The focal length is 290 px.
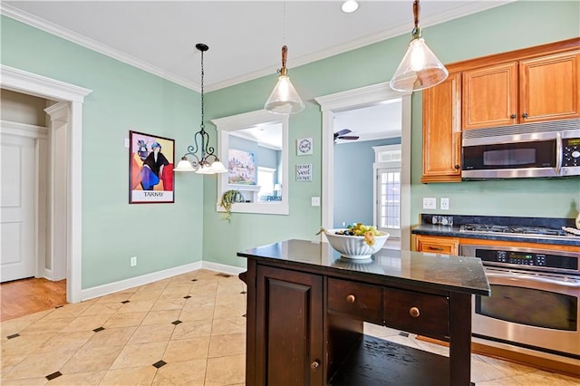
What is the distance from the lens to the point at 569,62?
2.20 metres

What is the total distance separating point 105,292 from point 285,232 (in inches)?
93.3

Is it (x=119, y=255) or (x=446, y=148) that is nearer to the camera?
(x=446, y=148)

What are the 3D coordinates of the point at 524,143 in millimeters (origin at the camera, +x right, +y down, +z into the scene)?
(1882, -397, 2311)

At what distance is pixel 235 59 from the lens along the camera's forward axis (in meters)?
3.83

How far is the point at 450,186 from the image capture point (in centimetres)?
281

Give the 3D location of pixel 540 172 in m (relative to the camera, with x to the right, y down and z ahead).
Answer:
(1.97, -0.16, 2.27)

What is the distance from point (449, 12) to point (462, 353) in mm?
3070

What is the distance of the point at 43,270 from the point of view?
4.31 m

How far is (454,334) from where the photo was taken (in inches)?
43.8

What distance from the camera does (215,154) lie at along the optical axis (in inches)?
185

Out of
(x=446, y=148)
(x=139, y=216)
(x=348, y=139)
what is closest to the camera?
(x=446, y=148)

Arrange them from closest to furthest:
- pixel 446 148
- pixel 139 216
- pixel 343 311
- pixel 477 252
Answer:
pixel 343 311
pixel 477 252
pixel 446 148
pixel 139 216

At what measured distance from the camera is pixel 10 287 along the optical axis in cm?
382

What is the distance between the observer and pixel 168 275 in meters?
4.30

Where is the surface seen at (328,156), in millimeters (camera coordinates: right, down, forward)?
(481, -458, 3592)

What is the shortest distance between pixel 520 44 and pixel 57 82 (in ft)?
15.0

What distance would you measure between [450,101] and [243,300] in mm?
3027

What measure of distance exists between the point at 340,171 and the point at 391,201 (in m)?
1.75

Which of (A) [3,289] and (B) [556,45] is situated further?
(A) [3,289]

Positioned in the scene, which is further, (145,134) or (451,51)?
(145,134)

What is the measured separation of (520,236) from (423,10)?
2.26 metres

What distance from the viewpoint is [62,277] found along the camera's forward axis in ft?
13.8
